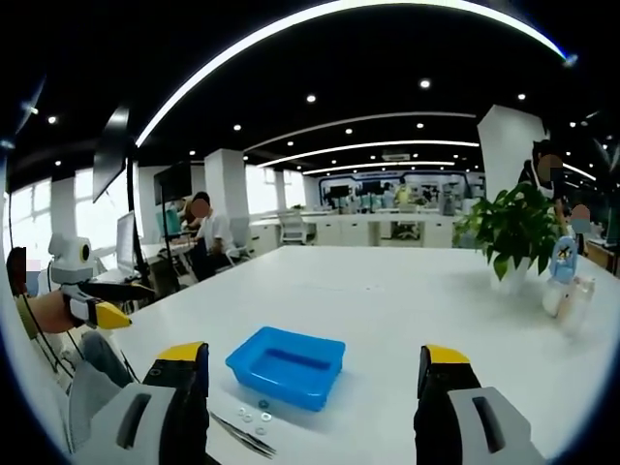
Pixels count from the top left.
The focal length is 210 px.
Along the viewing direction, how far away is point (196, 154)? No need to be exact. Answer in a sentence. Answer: It's roughly 3.8 m from the lens.
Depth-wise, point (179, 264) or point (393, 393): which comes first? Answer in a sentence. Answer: Point (393, 393) is in front.
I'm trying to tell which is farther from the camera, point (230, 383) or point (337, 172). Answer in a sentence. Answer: It would be point (337, 172).
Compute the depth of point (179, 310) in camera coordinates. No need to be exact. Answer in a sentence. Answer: That's 0.5 m.
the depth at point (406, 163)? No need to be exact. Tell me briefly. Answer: Close to 5.0 m.
